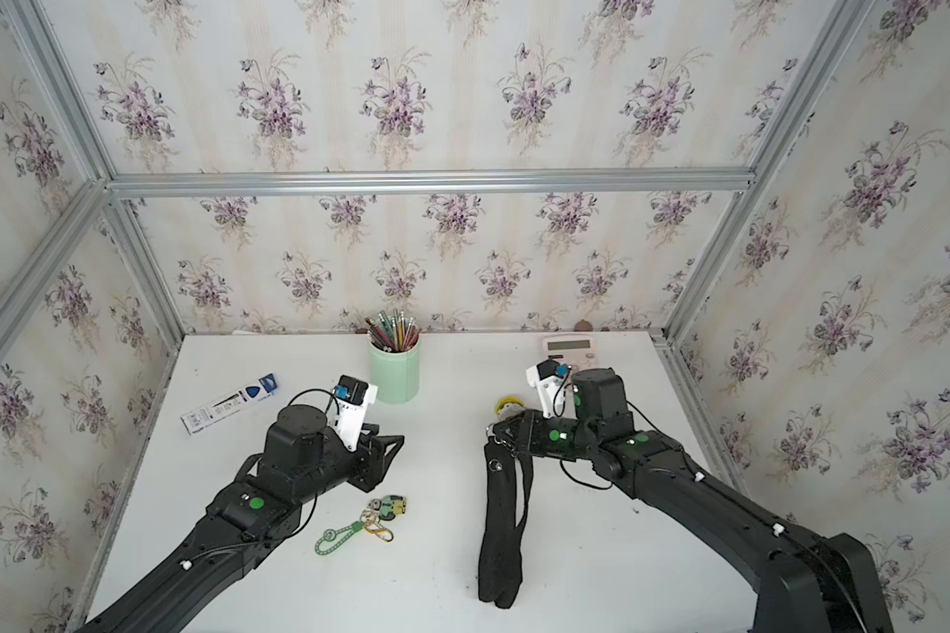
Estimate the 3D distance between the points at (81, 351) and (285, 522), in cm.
61.3
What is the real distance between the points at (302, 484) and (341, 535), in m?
0.334
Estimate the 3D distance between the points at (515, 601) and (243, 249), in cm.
86.6
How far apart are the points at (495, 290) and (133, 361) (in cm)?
80.8
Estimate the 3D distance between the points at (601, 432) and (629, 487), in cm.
7.8
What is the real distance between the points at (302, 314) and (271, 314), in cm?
7.6
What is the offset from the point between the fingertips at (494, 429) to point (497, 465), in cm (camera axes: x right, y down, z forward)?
0.1, 5.6, -2.2
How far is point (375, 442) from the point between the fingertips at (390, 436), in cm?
8.4
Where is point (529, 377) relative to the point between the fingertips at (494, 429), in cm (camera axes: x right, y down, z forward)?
4.7, -8.4, -4.4
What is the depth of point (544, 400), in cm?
77.2
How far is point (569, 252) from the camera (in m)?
1.122
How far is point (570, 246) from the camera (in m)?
1.112
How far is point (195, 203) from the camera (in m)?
1.030
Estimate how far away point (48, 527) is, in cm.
83.8
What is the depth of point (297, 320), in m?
1.246
